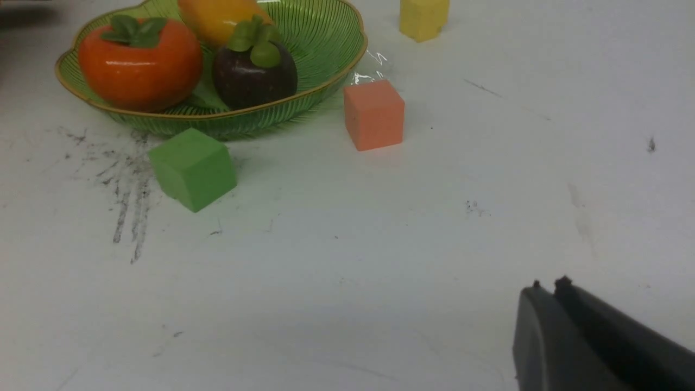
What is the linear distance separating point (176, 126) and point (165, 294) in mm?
127

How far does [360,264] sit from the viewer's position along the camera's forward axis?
28.3 cm

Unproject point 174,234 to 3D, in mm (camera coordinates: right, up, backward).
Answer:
(-113, -19, -303)

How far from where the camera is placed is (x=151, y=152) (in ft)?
1.012

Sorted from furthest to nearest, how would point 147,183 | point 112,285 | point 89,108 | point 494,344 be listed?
point 89,108
point 147,183
point 112,285
point 494,344

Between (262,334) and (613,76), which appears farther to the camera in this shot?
(613,76)

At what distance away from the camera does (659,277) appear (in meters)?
0.273

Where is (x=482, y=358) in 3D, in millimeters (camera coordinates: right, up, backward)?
(60, -74, -238)

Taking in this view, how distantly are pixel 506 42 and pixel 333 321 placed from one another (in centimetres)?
36.1

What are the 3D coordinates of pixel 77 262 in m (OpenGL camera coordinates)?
(-0.163, -0.034, -0.288)

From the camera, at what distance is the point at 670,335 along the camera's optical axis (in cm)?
24.6

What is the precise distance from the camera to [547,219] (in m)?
0.308

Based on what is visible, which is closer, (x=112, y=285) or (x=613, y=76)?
(x=112, y=285)

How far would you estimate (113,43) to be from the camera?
1.187 ft

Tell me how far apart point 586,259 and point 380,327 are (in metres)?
0.128

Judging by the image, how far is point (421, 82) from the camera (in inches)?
17.19

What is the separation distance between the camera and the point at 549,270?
0.911 feet

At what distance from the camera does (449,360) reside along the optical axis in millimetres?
238

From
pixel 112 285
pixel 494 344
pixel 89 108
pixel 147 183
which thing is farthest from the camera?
pixel 89 108

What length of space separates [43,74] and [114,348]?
334 mm

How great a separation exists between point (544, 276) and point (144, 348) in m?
0.214

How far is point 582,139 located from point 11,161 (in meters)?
0.421

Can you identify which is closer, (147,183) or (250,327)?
(250,327)
